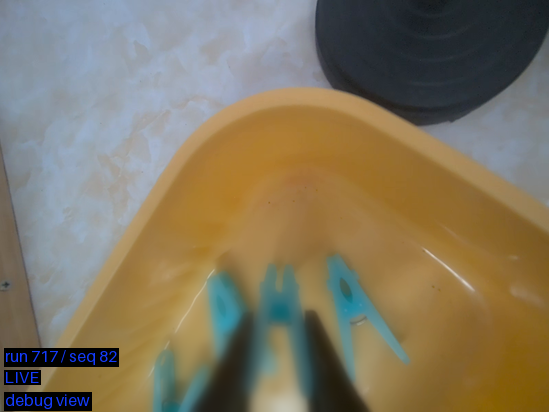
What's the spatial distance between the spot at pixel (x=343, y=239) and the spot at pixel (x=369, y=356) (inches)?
2.2

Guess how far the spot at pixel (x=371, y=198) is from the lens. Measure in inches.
4.7

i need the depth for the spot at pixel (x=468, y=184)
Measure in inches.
2.5

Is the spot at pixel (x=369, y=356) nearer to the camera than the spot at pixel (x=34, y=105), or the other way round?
spot at pixel (x=369, y=356)

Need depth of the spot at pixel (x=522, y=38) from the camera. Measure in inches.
4.0

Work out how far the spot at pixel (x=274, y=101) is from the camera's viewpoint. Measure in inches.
2.8

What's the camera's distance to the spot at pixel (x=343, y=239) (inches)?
4.9

